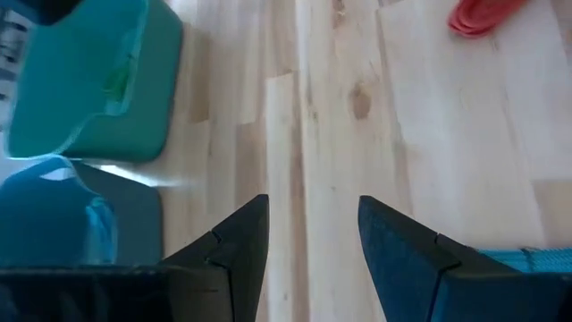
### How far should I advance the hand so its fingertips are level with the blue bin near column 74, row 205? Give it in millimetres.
Roughly 271 mm ahead of the tips.

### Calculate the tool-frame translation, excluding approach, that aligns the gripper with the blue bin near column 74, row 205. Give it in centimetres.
The gripper should go 32.0 cm left and 14.3 cm down.

